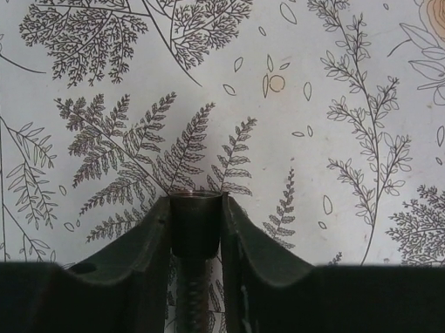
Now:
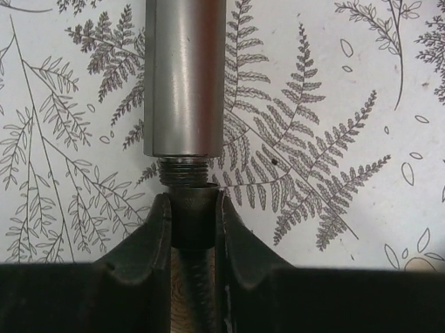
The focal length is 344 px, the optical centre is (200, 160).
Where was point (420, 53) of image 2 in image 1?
[390, 229]
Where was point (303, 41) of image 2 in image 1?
[289, 186]
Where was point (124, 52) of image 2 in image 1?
[111, 143]
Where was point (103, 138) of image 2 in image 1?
[68, 224]
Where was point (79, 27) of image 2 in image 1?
[70, 101]
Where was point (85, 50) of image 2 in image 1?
[70, 127]
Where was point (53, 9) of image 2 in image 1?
[47, 73]
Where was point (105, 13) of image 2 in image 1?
[100, 95]
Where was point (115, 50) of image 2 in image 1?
[102, 137]
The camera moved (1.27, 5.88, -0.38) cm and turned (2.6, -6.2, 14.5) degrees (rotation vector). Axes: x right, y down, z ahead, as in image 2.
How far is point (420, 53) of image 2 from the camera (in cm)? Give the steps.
Same point in image 1: (390, 229)
Lens distortion: small
Corrected for the turn = (390, 229) rotated by (-2.6, 6.2, -14.5) degrees = (458, 192)
Shift in y = 192 - 53 = 139 px
Pixels from centre = 192 - 160 = 32 px
Depth = (focal length · move down - pixels from centre · move ahead) / shift = (344 · 5.88 - 32 · (-0.38)) / 139 = (2022.72 - (-12.16)) / 139 = 2034.88 / 139 = 14.6 cm
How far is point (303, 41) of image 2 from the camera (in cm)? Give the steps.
Same point in image 1: (289, 186)
Lens distortion: small
Corrected for the turn = (289, 186) rotated by (-2.6, 6.2, -14.5) degrees = (336, 174)
Shift in y = 174 - 41 = 133 px
Pixels from centre = 174 - 160 = 14 px
Depth = (focal length · move down - pixels from centre · move ahead) / shift = (344 · 5.88 - 14 · (-0.38)) / 133 = (2022.72 - (-5.32)) / 133 = 2028.04 / 133 = 15.2 cm
